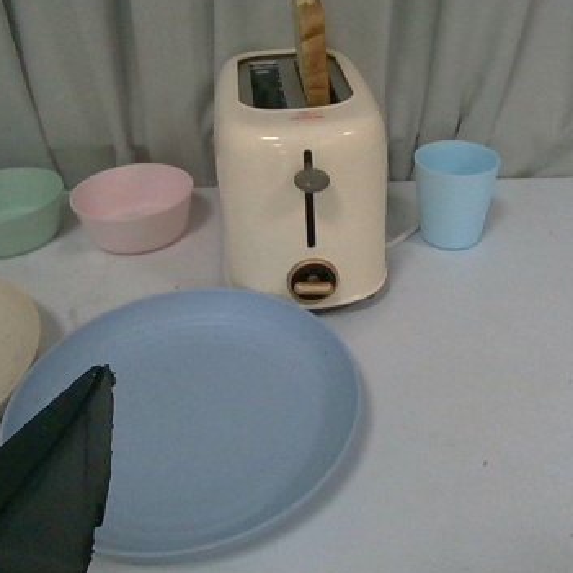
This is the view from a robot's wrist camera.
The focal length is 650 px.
### How much does the wrist need to advance for the fingertips to be even with the blue plate at pixel (x=204, y=417)?
233 mm

### I need to point straight at the blue plate at pixel (x=204, y=417). How much left/right, how much up/down?
left 72 mm, then down 258 mm

